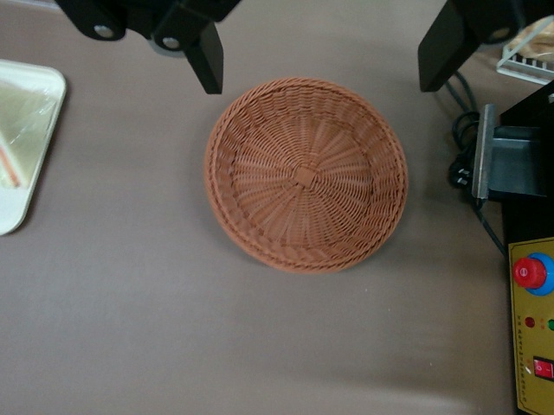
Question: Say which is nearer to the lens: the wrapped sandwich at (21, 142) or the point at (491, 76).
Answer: the wrapped sandwich at (21, 142)

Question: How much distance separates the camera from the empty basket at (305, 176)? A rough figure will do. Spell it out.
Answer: fifty-two centimetres

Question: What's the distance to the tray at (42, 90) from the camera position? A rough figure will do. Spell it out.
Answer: fifty-two centimetres

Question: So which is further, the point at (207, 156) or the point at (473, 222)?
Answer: the point at (473, 222)

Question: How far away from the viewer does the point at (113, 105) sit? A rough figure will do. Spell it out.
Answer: fifty-three centimetres

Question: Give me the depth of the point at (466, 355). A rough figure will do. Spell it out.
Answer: forty-nine centimetres

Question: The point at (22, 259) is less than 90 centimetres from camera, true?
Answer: yes

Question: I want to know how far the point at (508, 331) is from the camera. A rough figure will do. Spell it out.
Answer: fifty-one centimetres

